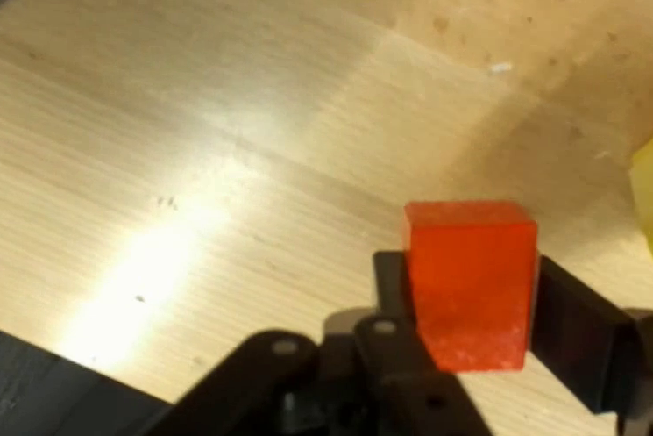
The red cube width?
A: 2.5 in
B: 3.6 in
C: 1.7 in
D: 1.2 in
D
Let me know the depth of the red cube.
A: 2.6 in
B: 4.0 in
C: 6.0 in
D: 9.1 in
C
How big is the red cube along its longest side?
A: 1.7 in
B: 1.0 in
A
